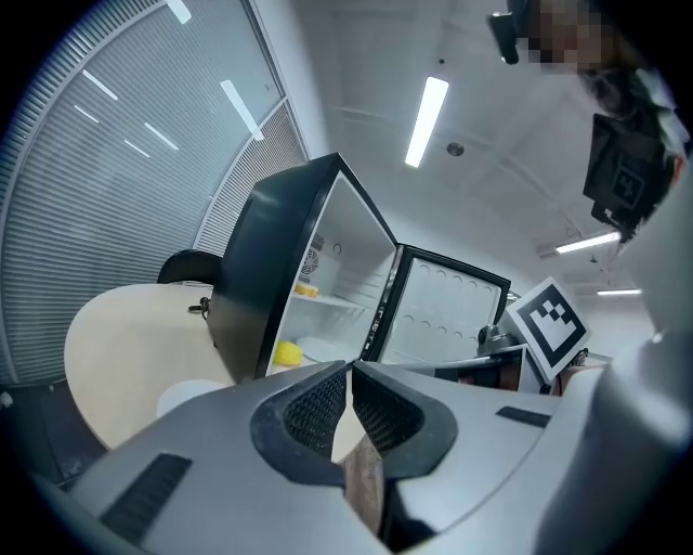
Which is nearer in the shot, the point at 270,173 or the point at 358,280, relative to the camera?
the point at 358,280

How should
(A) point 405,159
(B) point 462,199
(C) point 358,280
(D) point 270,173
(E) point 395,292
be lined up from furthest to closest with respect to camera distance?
(B) point 462,199, (A) point 405,159, (D) point 270,173, (C) point 358,280, (E) point 395,292

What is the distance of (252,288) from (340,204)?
259 mm

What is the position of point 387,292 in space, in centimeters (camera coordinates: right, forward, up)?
(13.2, 53.9, -4.6)

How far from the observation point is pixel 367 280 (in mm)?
576

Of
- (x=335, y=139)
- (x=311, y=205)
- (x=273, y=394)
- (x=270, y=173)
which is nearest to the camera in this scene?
(x=273, y=394)

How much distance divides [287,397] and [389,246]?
521 millimetres

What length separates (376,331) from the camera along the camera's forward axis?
52.1cm

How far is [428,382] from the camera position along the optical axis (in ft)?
0.233

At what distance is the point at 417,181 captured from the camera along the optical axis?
8.994 feet

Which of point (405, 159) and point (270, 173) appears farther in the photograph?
point (405, 159)

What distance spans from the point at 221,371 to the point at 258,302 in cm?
20.1

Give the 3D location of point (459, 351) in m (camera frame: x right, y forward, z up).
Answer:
(0.360, 0.441, -0.236)

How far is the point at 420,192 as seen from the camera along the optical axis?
2765 millimetres

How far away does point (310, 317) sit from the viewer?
22.72 inches

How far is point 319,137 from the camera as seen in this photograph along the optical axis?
5.716ft

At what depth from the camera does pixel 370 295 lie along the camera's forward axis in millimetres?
558

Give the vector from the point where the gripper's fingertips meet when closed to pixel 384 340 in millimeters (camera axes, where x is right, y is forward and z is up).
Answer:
(110, 386, -146)

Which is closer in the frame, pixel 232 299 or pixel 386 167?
pixel 232 299

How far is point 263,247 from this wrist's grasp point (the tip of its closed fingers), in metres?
0.256

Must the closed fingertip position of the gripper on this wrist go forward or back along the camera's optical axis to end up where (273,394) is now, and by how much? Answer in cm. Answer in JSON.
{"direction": "back", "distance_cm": 4.9}

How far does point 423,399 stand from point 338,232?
53.8cm

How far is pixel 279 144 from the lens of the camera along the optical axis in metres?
1.226

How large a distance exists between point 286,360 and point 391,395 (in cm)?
30.3

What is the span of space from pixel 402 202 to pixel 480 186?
59.11 inches

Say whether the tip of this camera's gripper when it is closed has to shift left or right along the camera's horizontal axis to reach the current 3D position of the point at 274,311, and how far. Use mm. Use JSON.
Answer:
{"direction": "left", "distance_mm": 116}

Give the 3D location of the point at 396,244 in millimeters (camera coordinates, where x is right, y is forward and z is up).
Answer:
(169, 543, 117)
